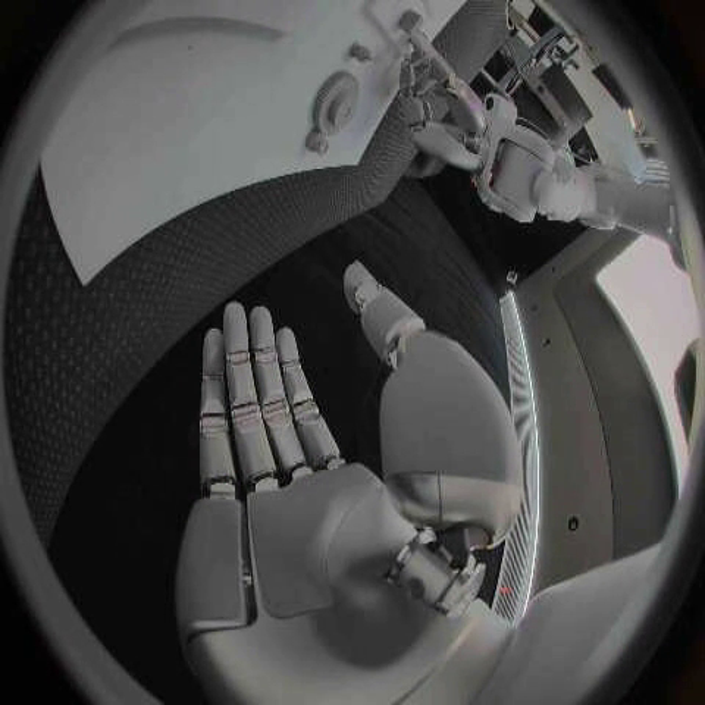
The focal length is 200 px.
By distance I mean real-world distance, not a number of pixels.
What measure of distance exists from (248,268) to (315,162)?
153 millimetres

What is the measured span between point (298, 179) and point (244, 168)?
0.320 feet

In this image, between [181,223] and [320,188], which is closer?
[181,223]

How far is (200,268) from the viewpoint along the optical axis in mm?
172

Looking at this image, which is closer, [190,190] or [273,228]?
[190,190]

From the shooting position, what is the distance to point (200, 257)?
0.533 ft

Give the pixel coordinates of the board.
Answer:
[191, 132]

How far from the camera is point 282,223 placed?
0.261 metres

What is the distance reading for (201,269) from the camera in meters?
0.175

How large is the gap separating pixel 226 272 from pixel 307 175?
14.8cm

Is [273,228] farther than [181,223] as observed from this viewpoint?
Yes

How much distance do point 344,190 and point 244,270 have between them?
239 millimetres

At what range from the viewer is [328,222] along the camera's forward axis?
0.406 meters

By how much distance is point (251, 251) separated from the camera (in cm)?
24.2

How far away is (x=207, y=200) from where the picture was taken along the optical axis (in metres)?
0.124

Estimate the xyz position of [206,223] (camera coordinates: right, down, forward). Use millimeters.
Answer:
(-131, -95, 141)

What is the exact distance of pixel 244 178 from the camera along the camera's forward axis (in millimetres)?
142

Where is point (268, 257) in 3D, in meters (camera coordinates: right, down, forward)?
(-0.129, -0.122, 0.293)
